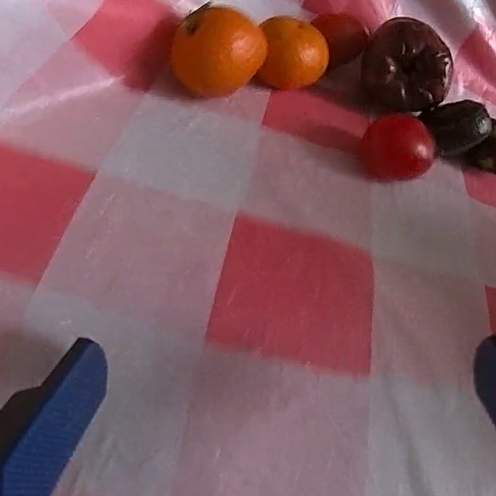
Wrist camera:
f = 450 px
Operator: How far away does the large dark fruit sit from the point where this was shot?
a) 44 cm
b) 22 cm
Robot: b) 22 cm
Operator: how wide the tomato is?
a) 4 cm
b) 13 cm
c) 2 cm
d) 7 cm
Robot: a) 4 cm
